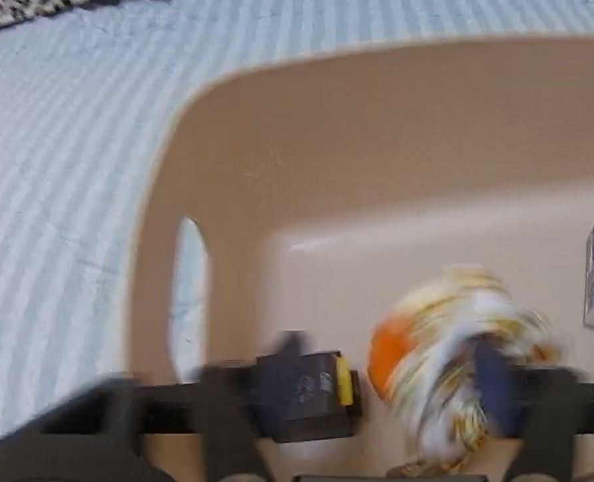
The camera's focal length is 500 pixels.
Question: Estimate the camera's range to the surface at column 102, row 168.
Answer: approx. 37.0 centimetres

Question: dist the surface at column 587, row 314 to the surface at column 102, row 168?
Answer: approx. 35.2 centimetres

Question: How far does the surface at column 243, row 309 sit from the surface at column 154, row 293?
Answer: approx. 9.6 centimetres

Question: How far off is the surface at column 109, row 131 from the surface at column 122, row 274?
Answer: approx. 15.7 centimetres

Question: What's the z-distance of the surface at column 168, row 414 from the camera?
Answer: approx. 8.8 centimetres

